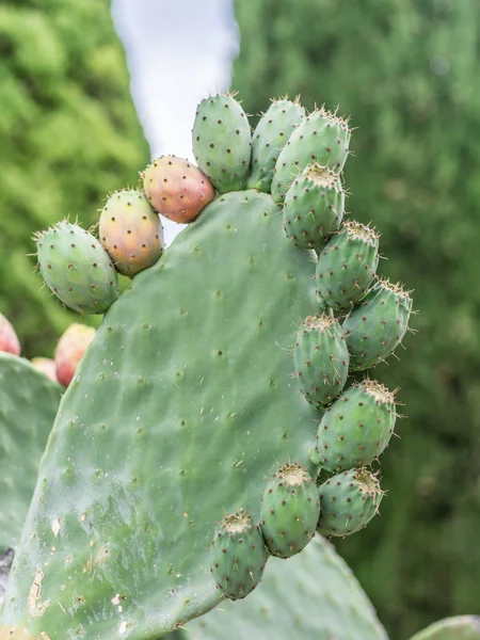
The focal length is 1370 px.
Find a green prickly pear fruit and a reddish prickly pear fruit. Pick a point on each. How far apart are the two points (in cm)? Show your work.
Green prickly pear fruit: at (223, 142), depth ≈ 104.0 cm
Reddish prickly pear fruit: at (130, 232), depth ≈ 103.9 cm
Gap in the image plane ≈ 9.8 cm
Depth gap = 104.0 - 103.9 = 0.1 cm
Total distance = √(gap in the image plane² + depth gap²) = √(9.8² + 0.1²) = 9.8 cm
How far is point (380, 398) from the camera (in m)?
0.937
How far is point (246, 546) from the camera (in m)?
0.913
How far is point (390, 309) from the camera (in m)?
0.961
